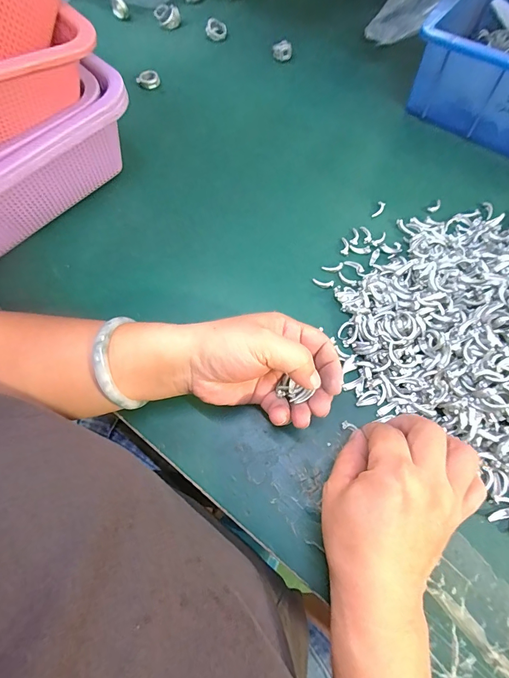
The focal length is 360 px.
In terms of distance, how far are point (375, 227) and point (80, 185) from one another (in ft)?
0.973

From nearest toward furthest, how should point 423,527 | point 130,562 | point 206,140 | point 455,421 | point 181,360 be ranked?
1. point 130,562
2. point 423,527
3. point 181,360
4. point 455,421
5. point 206,140

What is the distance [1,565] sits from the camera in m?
0.134

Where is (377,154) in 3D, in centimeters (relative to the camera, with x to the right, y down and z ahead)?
(14.0, -21.0, 40.6)

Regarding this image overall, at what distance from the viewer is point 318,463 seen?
10.68 inches

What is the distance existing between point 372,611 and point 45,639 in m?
0.154

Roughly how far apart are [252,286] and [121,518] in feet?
0.739

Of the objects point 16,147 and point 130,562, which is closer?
point 130,562

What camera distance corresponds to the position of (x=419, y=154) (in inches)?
15.84

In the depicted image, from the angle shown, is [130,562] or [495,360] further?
[495,360]

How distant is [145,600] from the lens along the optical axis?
156 millimetres

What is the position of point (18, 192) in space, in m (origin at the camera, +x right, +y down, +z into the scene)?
(-0.198, -0.123, 0.300)

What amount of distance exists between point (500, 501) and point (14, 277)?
0.455 m

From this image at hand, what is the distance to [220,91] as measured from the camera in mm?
456

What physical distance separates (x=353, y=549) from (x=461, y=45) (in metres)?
0.453

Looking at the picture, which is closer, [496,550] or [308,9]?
[496,550]

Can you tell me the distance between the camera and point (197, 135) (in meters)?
0.422

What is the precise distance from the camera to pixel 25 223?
338mm

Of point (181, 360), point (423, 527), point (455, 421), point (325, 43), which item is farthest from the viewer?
point (325, 43)

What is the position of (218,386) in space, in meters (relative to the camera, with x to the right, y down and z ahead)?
(-0.025, 0.033, 0.248)

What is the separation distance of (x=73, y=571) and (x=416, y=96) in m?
0.517

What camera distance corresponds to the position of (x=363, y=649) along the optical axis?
183 mm

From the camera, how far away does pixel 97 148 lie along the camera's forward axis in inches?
13.05
